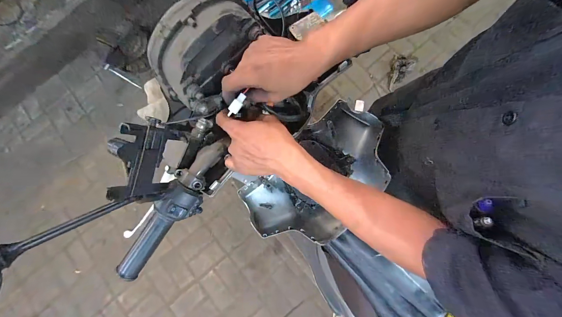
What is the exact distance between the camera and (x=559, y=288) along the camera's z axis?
178 millimetres

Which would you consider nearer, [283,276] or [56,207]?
[283,276]

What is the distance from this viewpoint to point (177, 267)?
1.259 m

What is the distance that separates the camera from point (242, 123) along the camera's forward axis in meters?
0.339

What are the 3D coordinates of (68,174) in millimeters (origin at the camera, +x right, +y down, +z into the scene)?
(-1331, 99, 1530)

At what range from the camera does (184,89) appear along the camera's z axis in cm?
34.6

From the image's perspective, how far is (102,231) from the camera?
4.595 ft

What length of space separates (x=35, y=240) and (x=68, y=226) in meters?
0.025

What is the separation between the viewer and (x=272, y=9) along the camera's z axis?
1.399 m

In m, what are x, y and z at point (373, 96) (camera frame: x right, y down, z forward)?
(0.528, -0.354, 1.388)

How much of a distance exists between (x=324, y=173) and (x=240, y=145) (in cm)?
12.0

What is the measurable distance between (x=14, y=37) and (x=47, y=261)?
56.80 inches

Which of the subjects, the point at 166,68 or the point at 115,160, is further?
the point at 115,160

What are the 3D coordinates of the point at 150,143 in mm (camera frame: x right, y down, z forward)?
(-150, -17, 281)

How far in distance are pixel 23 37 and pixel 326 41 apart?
2283 millimetres

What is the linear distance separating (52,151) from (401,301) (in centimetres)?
199.8

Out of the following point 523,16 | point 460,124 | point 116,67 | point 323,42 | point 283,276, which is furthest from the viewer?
point 116,67

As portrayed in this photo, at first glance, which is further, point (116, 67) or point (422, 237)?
point (116, 67)

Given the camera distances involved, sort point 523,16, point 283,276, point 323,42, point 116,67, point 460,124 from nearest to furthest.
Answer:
point 523,16 < point 460,124 < point 323,42 < point 283,276 < point 116,67

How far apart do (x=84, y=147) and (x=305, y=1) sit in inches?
66.15

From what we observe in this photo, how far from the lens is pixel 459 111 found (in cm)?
28.8

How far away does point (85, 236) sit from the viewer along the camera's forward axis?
1.398 m

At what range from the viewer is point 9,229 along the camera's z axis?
132.1 centimetres
